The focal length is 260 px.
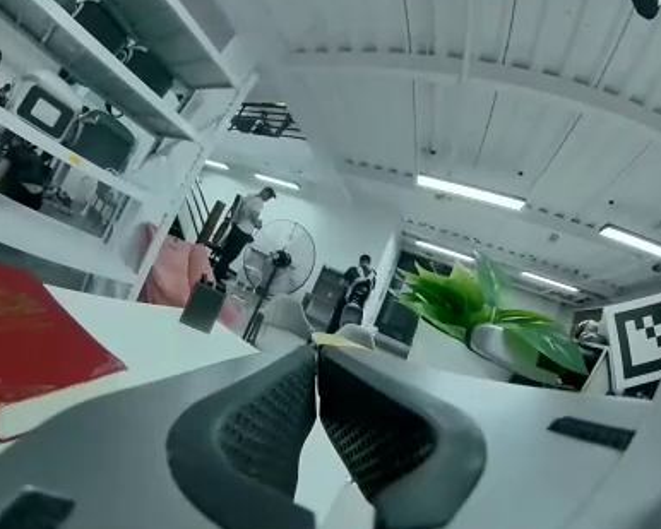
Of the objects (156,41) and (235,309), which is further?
(235,309)

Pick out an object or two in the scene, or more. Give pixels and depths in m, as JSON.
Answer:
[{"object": "plant", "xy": [490, 310], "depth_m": 0.220}]

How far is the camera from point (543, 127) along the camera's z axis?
1758 mm

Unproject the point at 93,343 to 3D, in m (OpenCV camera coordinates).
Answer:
(-0.296, 0.113, 0.256)

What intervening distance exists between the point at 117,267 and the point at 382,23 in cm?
248.7

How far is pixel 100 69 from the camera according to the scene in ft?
2.339

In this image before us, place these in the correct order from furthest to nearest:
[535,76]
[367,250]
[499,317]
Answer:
1. [367,250]
2. [535,76]
3. [499,317]

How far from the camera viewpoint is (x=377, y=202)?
4.720m

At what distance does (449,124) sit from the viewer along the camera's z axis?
2.270 meters

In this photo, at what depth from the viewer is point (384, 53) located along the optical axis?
66.57 inches

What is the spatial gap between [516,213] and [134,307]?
4.091 metres

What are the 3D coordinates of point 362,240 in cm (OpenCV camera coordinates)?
(58.1, -43.1, 470.4)

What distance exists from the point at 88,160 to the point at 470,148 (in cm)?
324.2

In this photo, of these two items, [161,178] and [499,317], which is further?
[161,178]

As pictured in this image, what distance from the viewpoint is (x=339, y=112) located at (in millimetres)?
2763

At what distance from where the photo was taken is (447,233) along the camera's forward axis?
4819 millimetres

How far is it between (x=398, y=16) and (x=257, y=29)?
4.064 feet

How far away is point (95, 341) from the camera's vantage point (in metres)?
0.260
